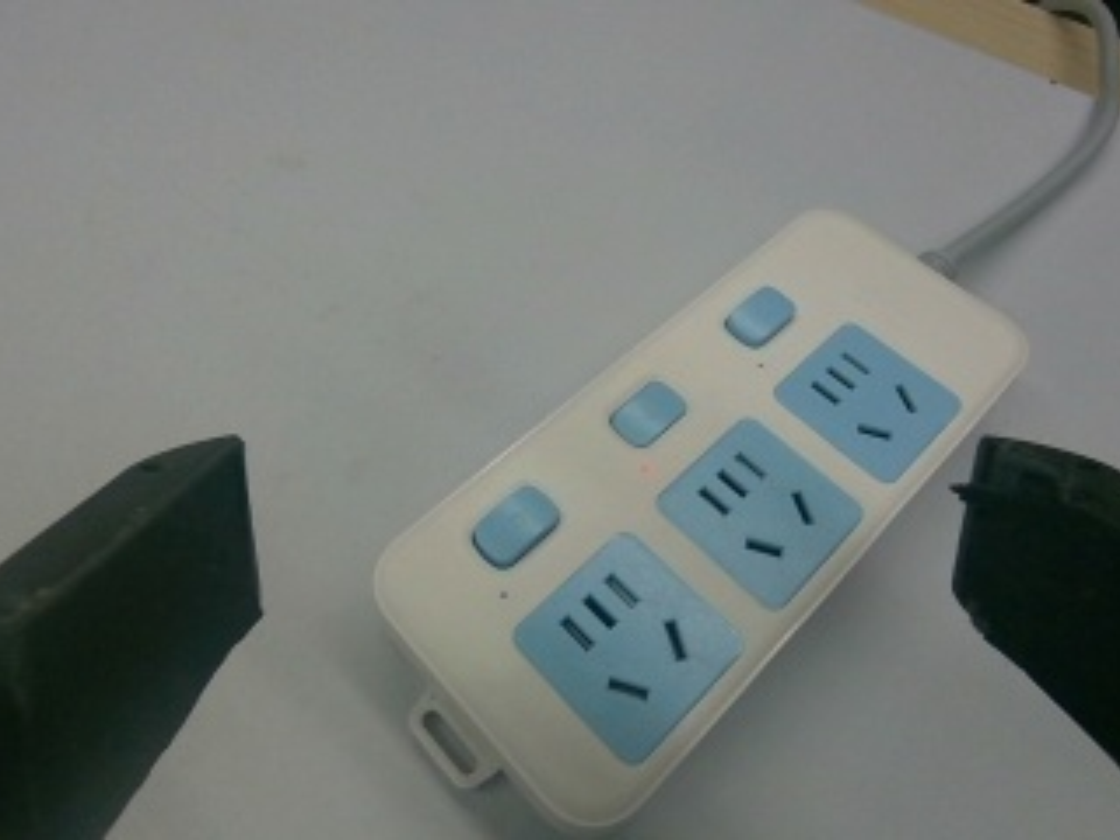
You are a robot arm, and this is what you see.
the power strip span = 17.4 centimetres
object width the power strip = 6.9 centimetres
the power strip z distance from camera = 15.5 centimetres
